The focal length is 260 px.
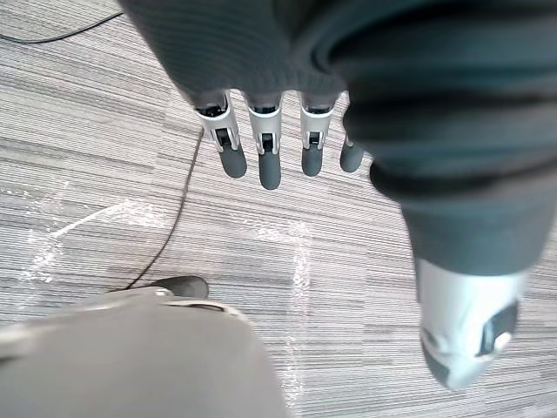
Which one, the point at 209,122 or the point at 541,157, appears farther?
the point at 209,122

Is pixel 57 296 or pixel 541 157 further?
pixel 57 296

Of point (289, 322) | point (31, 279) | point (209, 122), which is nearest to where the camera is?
point (209, 122)

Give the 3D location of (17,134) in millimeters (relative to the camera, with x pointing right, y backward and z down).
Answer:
(-452, -437, -136)

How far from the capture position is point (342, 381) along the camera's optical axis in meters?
0.62

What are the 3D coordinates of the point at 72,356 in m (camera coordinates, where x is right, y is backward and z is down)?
(-0.122, -0.149, 0.081)

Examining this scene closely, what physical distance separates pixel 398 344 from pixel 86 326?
72.5 centimetres

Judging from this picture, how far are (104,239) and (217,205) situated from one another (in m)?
0.21

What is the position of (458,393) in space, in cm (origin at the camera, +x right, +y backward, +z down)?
(50.6, -76.7, 52.3)

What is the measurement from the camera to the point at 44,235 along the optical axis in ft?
1.45

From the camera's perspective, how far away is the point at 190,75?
0.08 metres

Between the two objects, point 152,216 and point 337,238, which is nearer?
point 152,216

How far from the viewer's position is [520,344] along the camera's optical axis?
3.010 ft

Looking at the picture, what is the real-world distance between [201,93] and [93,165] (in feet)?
1.65

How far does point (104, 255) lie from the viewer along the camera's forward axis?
0.47 metres

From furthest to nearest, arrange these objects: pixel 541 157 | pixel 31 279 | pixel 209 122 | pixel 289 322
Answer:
pixel 289 322
pixel 31 279
pixel 209 122
pixel 541 157

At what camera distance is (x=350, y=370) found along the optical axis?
62.8 cm

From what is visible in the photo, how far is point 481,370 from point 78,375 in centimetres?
18.5

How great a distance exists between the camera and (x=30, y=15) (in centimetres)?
45.8

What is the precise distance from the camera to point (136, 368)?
15.4 centimetres

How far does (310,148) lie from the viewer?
6.94 inches

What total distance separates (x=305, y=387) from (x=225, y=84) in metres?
0.66

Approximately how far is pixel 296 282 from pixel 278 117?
49.7 cm
